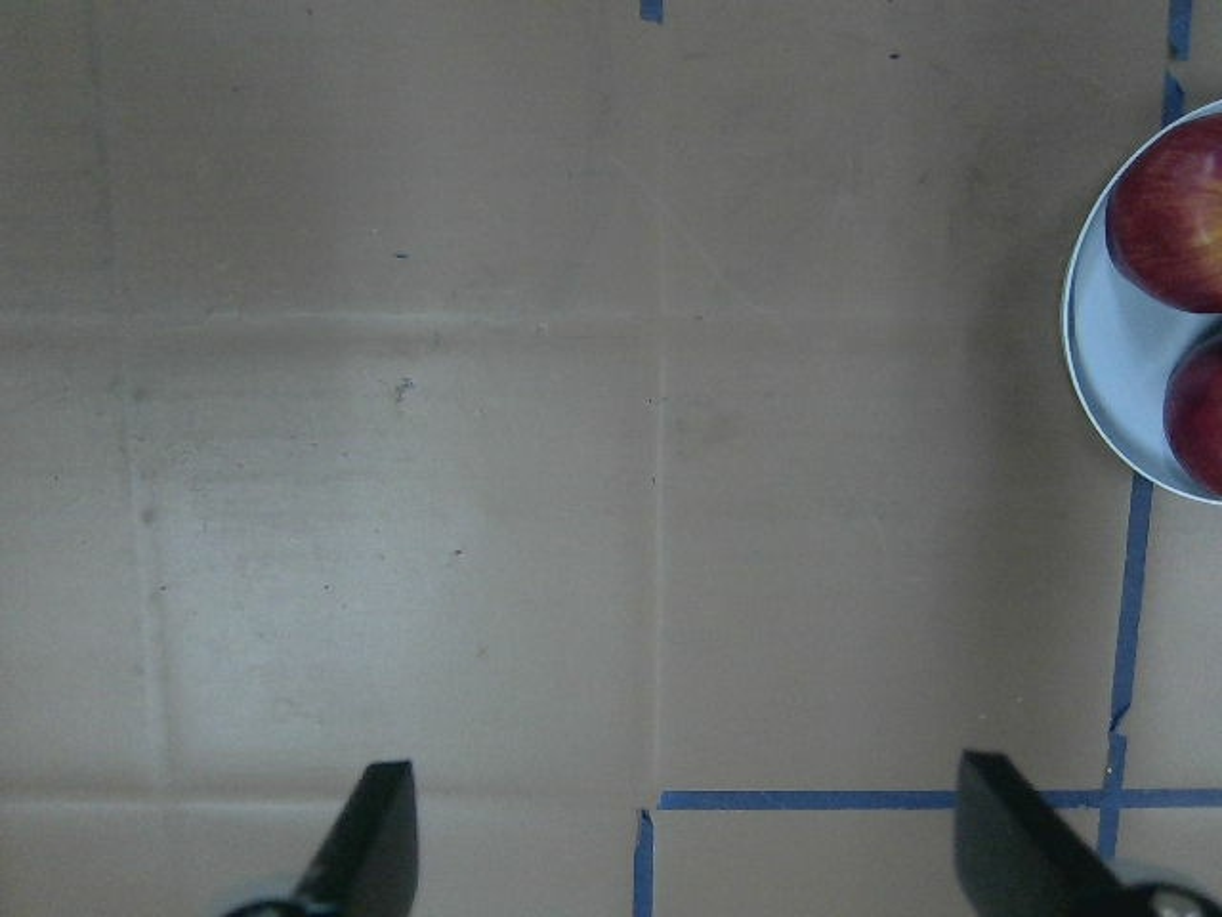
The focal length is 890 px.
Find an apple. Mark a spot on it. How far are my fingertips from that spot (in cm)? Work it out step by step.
Where the fingertips would meet: pixel (680, 780), depth: about 16.0 cm
Apple: pixel (1165, 205), depth: about 34.1 cm
Ahead = object depth - fingertip depth = 34.1 - 16.0 = 18.1 cm
Right of the fingertips: about 20.1 cm
Down from the fingertips: about -15.7 cm
Straight-line distance = sqrt(ahead^2 + right^2 + down^2) = sqrt(18.1^2 + 20.1^2 + (-15.7)^2) = 31.3 cm
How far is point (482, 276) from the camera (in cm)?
40.7
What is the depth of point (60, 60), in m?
0.39
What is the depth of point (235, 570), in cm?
42.9
